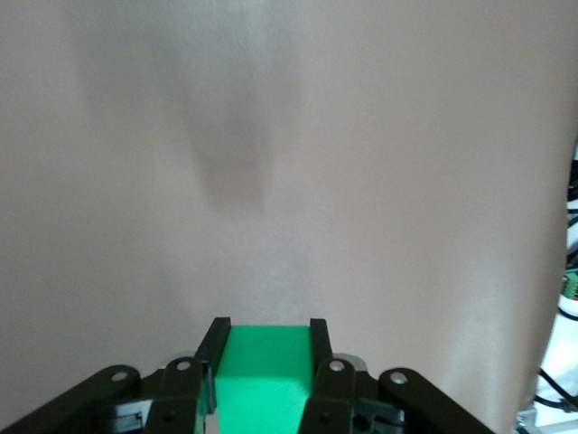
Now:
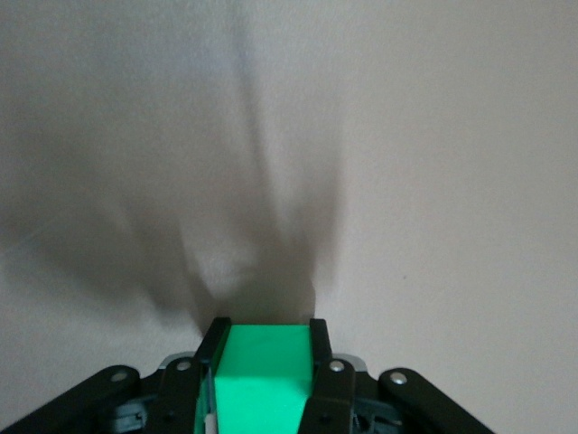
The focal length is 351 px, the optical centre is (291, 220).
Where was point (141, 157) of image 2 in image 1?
hidden
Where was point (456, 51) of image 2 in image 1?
hidden
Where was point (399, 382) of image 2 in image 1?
on the gripper
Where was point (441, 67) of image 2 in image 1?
hidden
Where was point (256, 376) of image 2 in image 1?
moved
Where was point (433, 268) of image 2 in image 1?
out of view
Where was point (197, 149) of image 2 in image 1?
hidden
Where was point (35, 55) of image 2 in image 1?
hidden
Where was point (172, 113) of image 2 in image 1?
hidden
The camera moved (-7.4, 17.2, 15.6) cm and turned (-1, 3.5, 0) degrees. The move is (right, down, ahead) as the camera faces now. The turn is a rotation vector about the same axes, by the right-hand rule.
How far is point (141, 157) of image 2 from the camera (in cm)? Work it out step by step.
Match in image 1: hidden, so can't triangulate
Depth ≈ 13.6 cm
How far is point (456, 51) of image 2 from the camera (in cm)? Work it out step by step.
Match in image 1: hidden, so can't triangulate
Depth ≈ 14.6 cm
